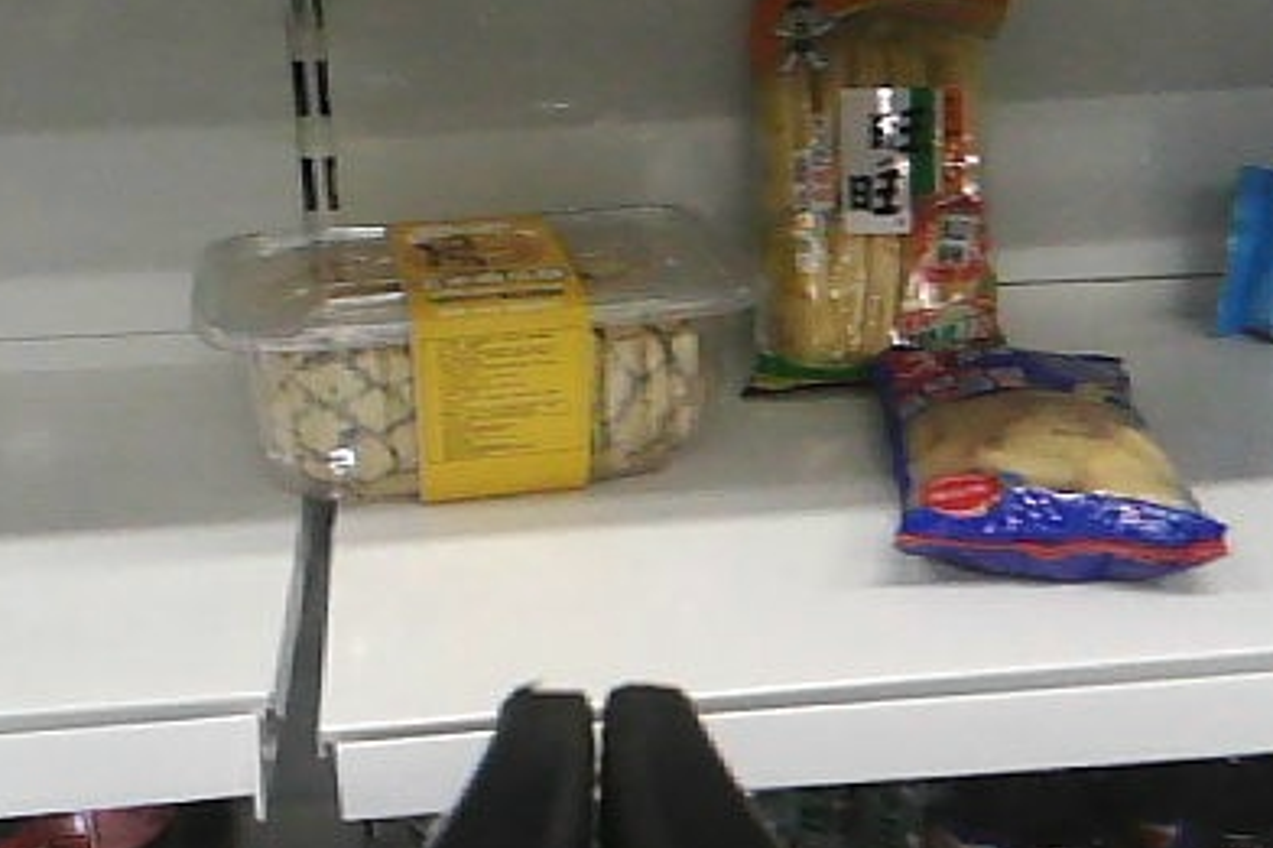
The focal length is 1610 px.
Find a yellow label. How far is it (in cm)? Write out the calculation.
Location: (504, 333)
Opposite edges: (417, 364), (594, 342)
Apparent size = sqrt((594 - 417)^2 + (364 - 342)^2) = 178 px
Physical size: about 7.1 cm
Depth = focal length * physical size / apparent size = 1610 * 7.1 / 178 = 64.2 cm
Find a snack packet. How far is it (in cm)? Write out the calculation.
Location: (1031, 469)
Opposite edges: (894, 464), (1170, 464)
Apparent size = 1170 - 894 = 276 px
Physical size: about 10.5 cm
Depth = focal length * physical size / apparent size = 1610 * 10.5 / 276 = 61.2 cm
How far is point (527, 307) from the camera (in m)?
0.638
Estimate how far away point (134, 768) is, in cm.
54.1
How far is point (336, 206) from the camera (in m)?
0.826
